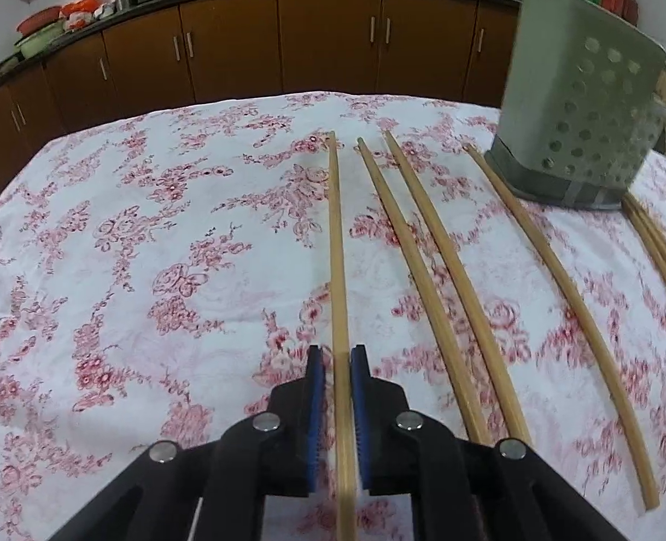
Prompt: distance from camera to the pale green perforated utensil holder near x=578, y=122? Tell me briefly.
Response: 151mm.

Prompt: Quick one: depth of pixel x=140, y=247? Tell me briefly.
Response: 172mm or so.

Prompt: Work out how far pixel x=198, y=377 is from the camera's viewpoint. Tell me briefly.
Response: Somewhere near 125mm.

Prompt: How far back from the lens is pixel x=120, y=179? Tell me briefly.
Response: Pixel x=120, y=179 sits about 218mm away.

Prompt: In this photo, does pixel x=580, y=316 lie less than 200mm from the point the shot was taken from?
Response: Yes

Prompt: For the log: distance between the pale green perforated utensil holder near x=578, y=122 and pixel x=140, y=247? Tell me briefly.
Response: It's about 275mm.

Prompt: Depth to pixel x=252, y=279, please. Tell me briefly.
Response: The depth is 157mm.

